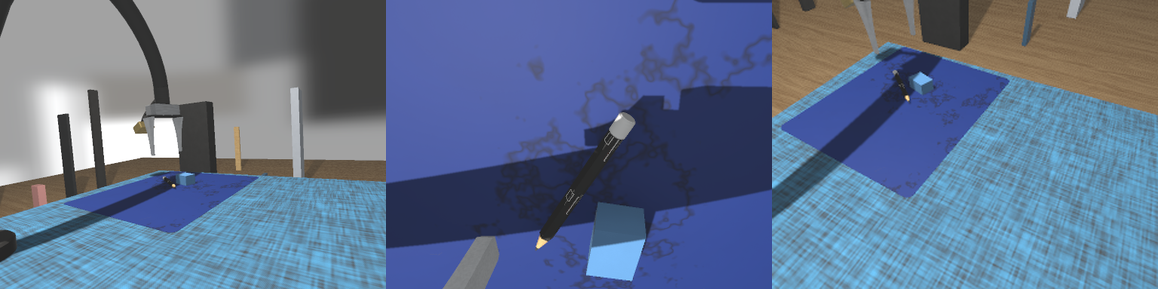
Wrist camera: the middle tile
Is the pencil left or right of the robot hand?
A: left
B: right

A

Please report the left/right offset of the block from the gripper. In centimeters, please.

Left: 1.0 centimetres

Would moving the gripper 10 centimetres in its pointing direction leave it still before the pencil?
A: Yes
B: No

B

